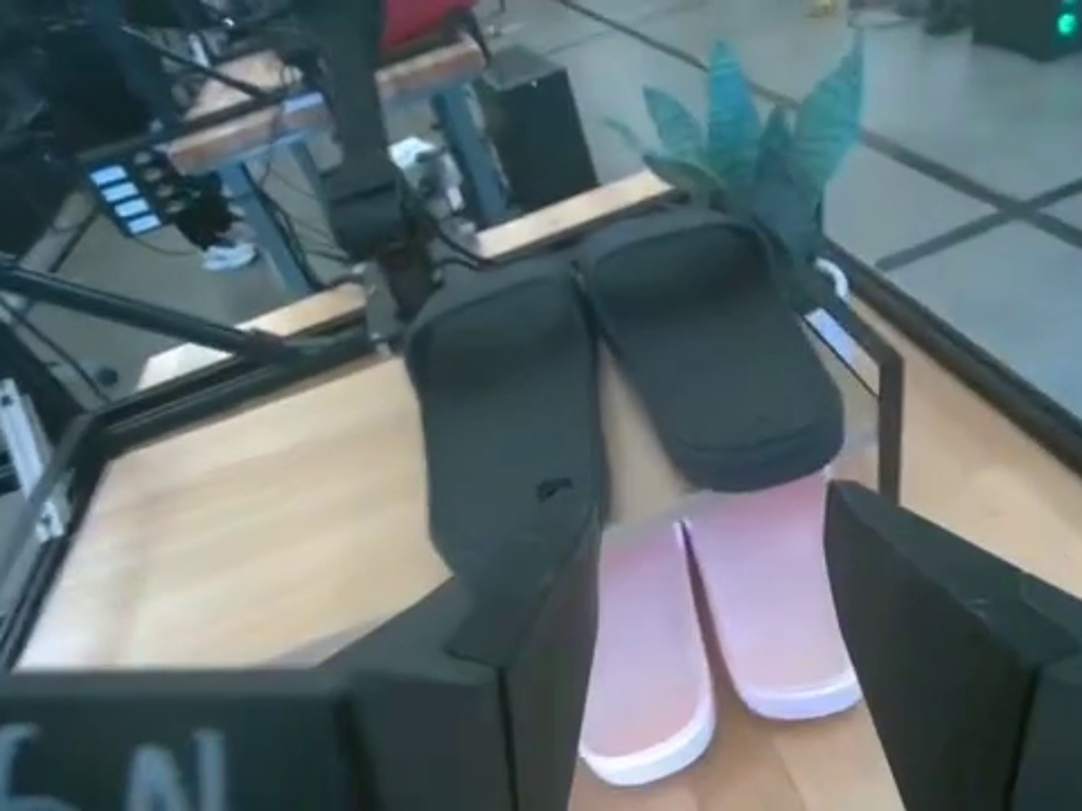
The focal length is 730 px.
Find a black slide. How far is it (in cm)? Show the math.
Pixel: (702, 330)
Edges: (634, 386), (790, 310)
Apparent size = sqrt((790 - 634)**2 + (386 - 310)**2) = 174 px
True size ~ 8.2 cm
Distance = focal length * true size / apparent size = 730 * 8.2 / 174 = 34.4 cm
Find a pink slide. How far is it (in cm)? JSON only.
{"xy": [758, 550], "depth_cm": 42.3}
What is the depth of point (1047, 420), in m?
0.458
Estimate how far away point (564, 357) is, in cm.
33.9
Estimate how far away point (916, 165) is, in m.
2.676
